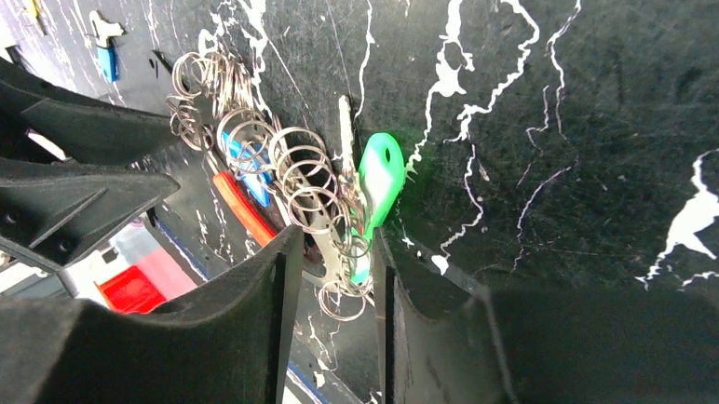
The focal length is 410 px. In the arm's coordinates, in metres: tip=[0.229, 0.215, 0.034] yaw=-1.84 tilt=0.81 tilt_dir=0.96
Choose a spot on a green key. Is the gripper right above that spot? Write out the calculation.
Green key: pixel (378, 181)
Going straight down, the gripper lands at: (358, 216)
Offset right in the image ~ 0.007 m
Offset up in the image ~ 0.020 m
Image right, in the arm's axes = (cos(yaw), sin(yaw)) = (cos(-1.84), sin(-1.84)) = (-0.266, -0.964)
Image up, in the arm's axes = (-sin(yaw), cos(yaw)) = (0.964, -0.266)
Move = offset right * image right + offset up * image up = 0.007 * (-0.266, -0.964) + 0.020 * (0.964, -0.266) = (0.017, -0.012) m
Target = tip + move = (0.229, 0.215) + (0.017, -0.012) = (0.246, 0.203) m
Distance to move = sqrt(0.017**2 + (-0.012)**2) = 0.021 m
Lined up (within 0.02 m)? 0.021 >= 0.02, so no
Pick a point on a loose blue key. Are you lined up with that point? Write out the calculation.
Loose blue key: pixel (105, 60)
Going straight down, the gripper lands at: (358, 216)
Offset right in the image ~ -0.268 m
Offset up in the image ~ 0.000 m
Image right, in the arm's axes = (cos(yaw), sin(yaw)) = (cos(-1.84), sin(-1.84)) = (-0.266, -0.964)
Image up, in the arm's axes = (-sin(yaw), cos(yaw)) = (0.964, -0.266)
Move = offset right * image right + offset up * image up = -0.268 * (-0.266, -0.964) + 0.000 * (0.964, -0.266) = (0.071, 0.258) m
Target = tip + move = (0.229, 0.215) + (0.071, 0.258) = (0.300, 0.473) m
Distance to move = sqrt(0.071**2 + 0.258**2) = 0.268 m
Lined up (within 0.02 m)? 0.268 >= 0.02, so no
